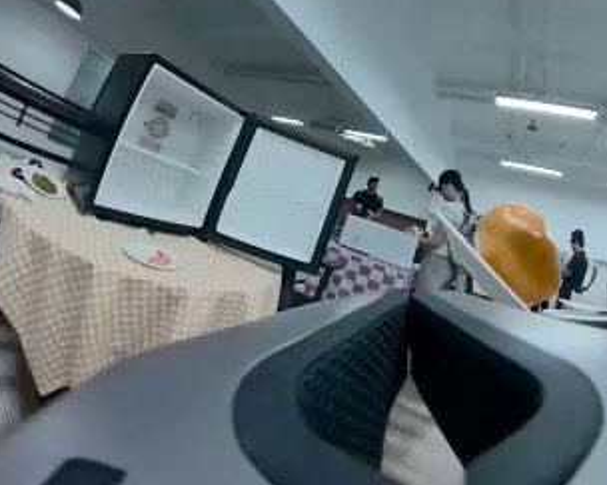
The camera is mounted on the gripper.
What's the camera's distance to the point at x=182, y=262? 89.7 cm.
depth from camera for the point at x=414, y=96 369.6 cm.
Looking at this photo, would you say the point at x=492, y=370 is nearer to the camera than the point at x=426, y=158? Yep.
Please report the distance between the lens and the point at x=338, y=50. 232.8 cm.
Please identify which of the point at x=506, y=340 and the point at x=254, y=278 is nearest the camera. The point at x=506, y=340.
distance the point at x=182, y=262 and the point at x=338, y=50 232.4 cm.
